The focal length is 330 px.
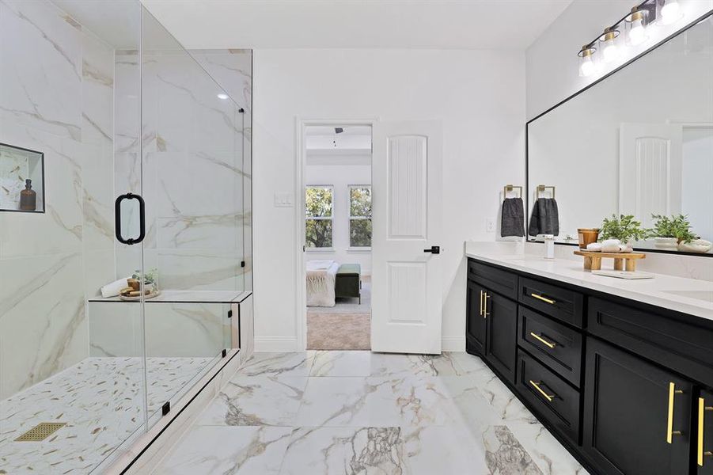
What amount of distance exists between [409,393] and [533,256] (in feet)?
4.99

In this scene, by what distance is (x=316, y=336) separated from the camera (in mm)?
3361

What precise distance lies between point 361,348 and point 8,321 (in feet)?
7.66

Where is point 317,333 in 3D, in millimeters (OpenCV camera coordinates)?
(-407, 1009, 3434)

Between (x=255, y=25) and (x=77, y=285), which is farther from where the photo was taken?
(x=255, y=25)

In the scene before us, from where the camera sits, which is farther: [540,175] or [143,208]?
[540,175]

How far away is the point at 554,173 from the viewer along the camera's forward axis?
8.56 ft

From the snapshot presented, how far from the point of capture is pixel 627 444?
127 cm

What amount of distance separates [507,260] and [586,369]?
1008mm

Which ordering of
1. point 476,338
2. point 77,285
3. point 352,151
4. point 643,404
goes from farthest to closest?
point 352,151
point 476,338
point 77,285
point 643,404

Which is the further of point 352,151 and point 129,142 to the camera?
point 352,151

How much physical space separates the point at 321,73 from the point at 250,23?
0.67 metres

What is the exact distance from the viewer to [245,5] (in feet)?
7.76

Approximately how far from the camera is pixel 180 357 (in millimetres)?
2070

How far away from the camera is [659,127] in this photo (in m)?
1.72

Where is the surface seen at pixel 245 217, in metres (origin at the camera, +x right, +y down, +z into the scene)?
(-0.99, -0.18, 2.91)

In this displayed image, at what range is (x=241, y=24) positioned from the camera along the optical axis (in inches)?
102

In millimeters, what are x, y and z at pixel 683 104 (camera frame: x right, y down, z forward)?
(1591, -645, 1593)

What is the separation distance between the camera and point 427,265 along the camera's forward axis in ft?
9.46

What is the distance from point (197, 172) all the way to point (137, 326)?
3.71ft

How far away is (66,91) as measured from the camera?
1787 mm

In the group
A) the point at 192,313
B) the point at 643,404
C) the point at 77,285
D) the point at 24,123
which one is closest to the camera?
the point at 643,404

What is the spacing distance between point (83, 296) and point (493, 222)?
305 cm
